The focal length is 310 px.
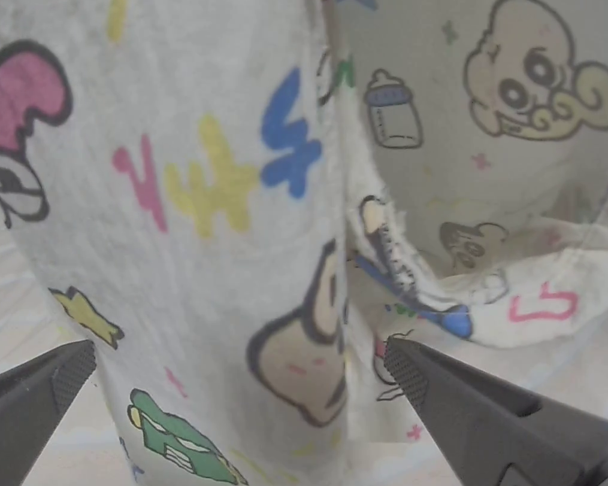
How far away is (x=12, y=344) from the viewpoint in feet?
0.791

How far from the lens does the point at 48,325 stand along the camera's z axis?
10.54 inches

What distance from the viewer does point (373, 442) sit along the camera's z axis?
228 mm

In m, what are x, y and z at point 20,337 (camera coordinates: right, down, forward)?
(-0.300, 0.120, 0.249)

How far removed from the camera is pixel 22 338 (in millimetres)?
249

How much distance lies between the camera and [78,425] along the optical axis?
0.205 m

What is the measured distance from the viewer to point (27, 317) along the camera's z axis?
268mm

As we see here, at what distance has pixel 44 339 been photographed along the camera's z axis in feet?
0.836

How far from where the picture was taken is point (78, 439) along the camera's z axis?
0.647 ft

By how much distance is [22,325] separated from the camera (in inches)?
10.23

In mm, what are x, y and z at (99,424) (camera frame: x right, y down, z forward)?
(-162, 163, 211)
